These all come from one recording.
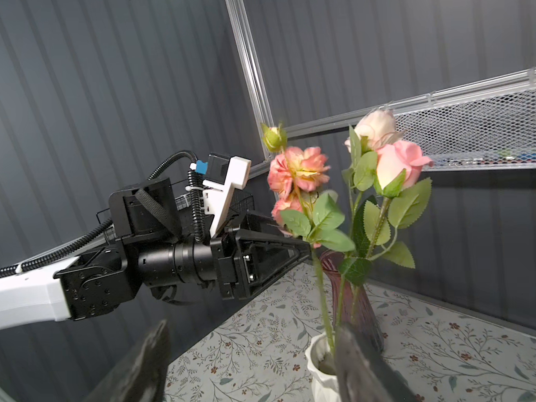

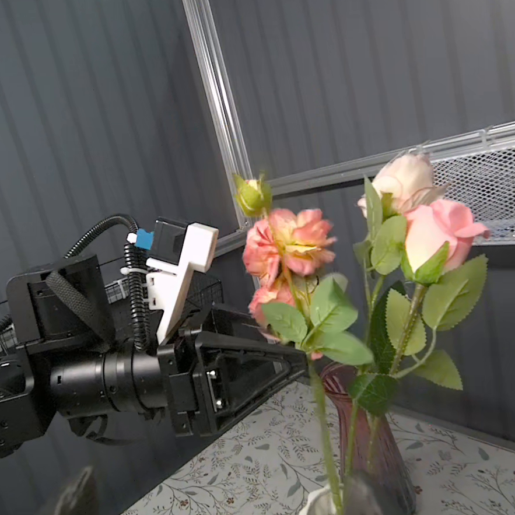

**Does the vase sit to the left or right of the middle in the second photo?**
Right

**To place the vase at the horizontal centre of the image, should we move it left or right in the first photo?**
Left

